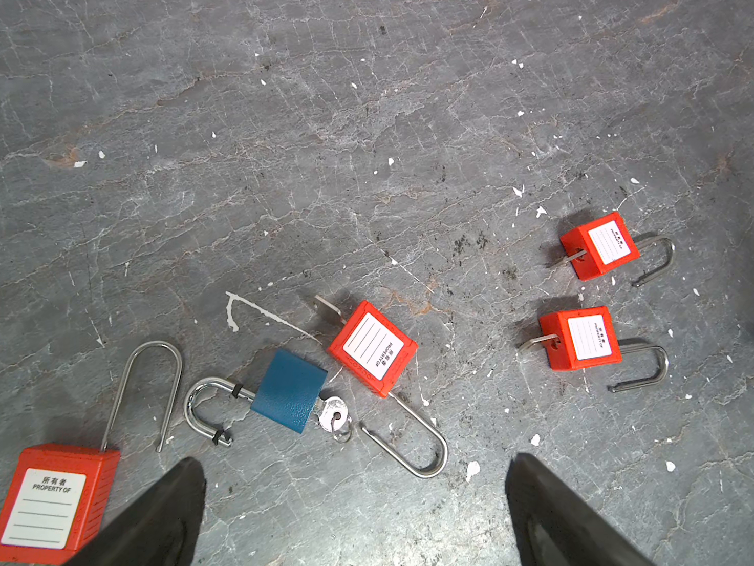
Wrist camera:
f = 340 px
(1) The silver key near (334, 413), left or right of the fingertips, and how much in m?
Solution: 0.012 m left
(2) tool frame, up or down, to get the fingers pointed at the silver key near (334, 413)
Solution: Down
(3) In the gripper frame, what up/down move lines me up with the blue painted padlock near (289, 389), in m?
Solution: 0.056 m down
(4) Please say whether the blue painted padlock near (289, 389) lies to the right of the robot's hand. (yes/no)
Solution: No
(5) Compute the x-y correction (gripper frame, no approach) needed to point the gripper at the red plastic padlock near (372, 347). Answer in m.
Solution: 0.012 m right / 0.041 m down
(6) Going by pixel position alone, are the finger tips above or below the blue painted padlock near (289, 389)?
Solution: Below
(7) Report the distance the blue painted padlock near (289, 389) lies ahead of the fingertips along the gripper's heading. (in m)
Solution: 0.096 m
